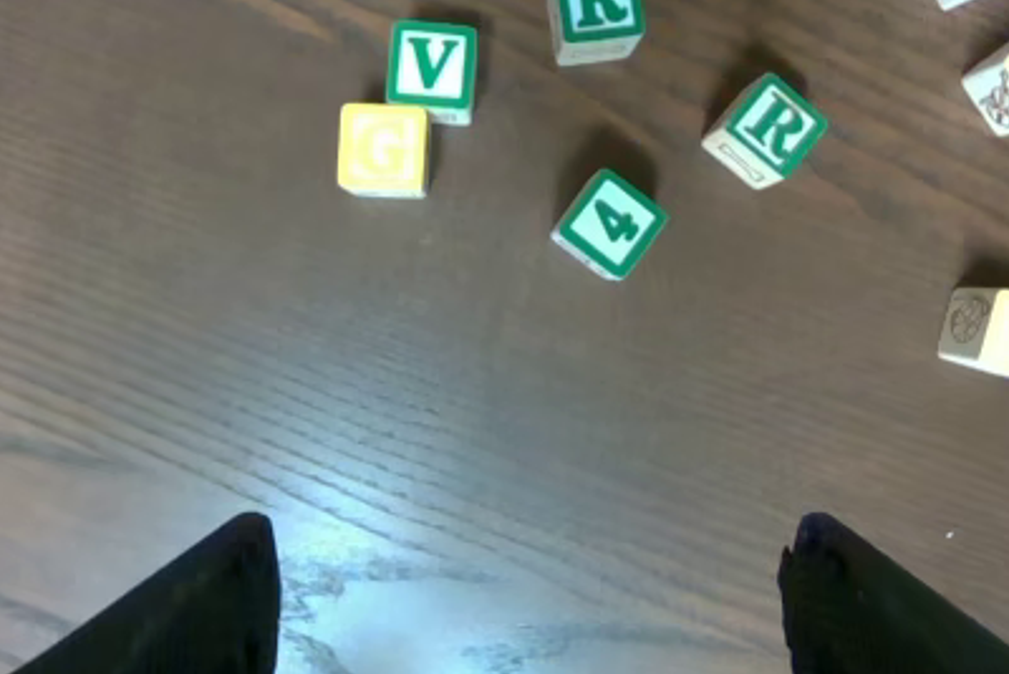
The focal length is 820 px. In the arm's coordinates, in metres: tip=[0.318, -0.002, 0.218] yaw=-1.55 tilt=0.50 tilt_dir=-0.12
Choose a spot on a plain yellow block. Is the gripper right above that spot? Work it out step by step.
Plain yellow block: pixel (382, 170)
Spot straight below the gripper: (478, 376)
Gap right in the picture ≈ -0.035 m
Gap up in the picture ≈ 0.076 m
Picture right, in the arm's axes = (cos(yaw), sin(yaw)) = (cos(-1.55), sin(-1.55)) = (0.021, -1.000)
Picture up, in the arm's axes = (-sin(yaw), cos(yaw)) = (1.000, 0.021)
Move = gap right × picture right + gap up × picture up = -0.035 × (0.021, -1.000) + 0.076 × (1.000, 0.021) = (0.075, 0.037) m
New position = tip + move = (0.318, -0.002) + (0.075, 0.037) = (0.393, 0.035) m
Distance to move = √(0.075² + 0.037²) = 0.084 m
Lined up (within 0.02 m)? 0.084 ≥ 0.02, so no
